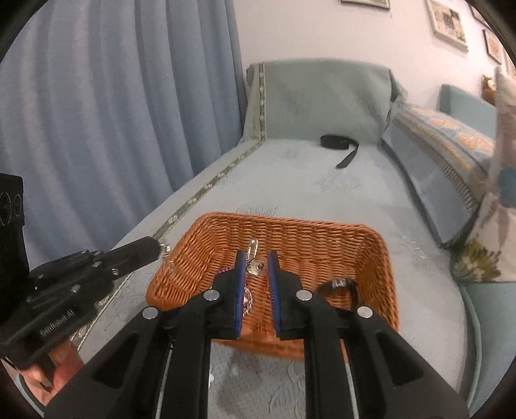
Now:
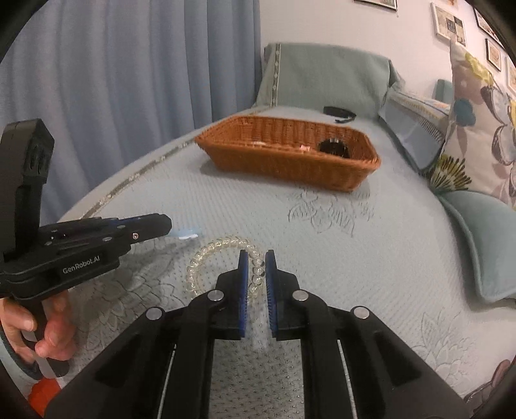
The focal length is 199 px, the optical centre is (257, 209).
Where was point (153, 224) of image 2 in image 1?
moved
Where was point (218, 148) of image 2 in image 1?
hidden
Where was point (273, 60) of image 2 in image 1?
[257, 84]
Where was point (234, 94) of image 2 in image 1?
[215, 135]
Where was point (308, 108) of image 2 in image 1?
[302, 139]
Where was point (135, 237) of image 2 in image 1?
moved
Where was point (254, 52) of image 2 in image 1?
[235, 76]
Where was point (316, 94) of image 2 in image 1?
[310, 122]
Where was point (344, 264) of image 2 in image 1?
out of view
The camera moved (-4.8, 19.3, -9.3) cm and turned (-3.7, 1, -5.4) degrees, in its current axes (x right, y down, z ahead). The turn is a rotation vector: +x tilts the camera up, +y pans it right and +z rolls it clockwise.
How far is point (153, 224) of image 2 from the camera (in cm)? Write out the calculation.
Match in image 1: it moved, so can't triangulate
Estimated depth ~ 14.7 cm
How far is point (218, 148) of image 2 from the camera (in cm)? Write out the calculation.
Match in image 1: hidden, so can't triangulate
Estimated depth ~ 27.6 cm
